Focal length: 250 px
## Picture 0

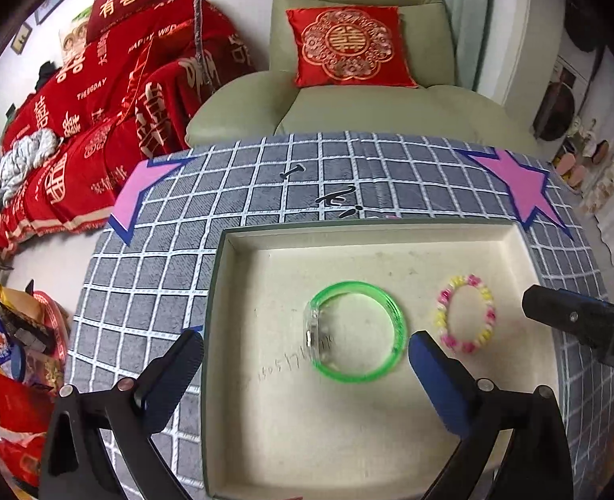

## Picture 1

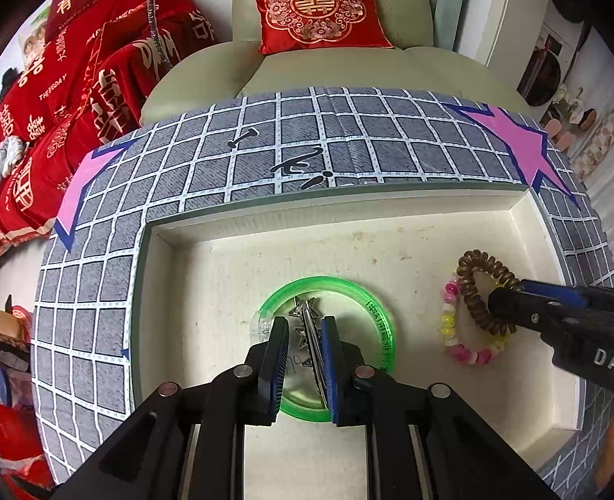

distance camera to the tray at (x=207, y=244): 157 mm
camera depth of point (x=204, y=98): 395 mm
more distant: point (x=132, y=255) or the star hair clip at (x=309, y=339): Point (x=132, y=255)
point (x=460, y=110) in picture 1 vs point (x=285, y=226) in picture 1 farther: Point (x=460, y=110) in picture 1
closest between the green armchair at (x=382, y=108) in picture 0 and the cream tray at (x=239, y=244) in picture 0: The cream tray
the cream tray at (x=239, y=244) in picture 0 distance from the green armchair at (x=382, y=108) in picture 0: 567 mm
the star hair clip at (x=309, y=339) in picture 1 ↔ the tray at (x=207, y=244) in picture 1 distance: 92 mm
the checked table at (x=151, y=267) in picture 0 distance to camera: 222 mm
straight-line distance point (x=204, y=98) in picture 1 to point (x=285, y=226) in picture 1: 422 mm
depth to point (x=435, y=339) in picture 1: 124 mm
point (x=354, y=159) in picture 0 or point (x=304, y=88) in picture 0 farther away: Point (x=304, y=88) in picture 0
